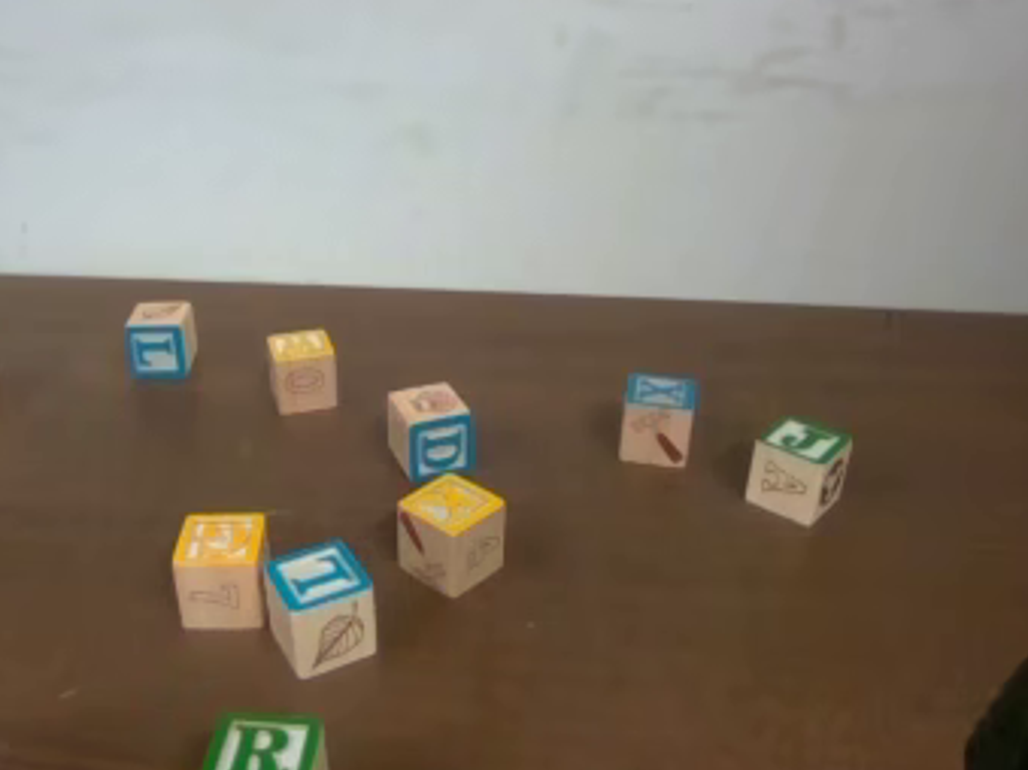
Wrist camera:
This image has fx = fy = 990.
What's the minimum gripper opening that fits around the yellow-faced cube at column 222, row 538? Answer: The width of the yellow-faced cube at column 222, row 538 is 3.1 centimetres.
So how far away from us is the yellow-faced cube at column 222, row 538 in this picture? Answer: Relative to the camera, the yellow-faced cube at column 222, row 538 sits at a depth of 35.9 centimetres.
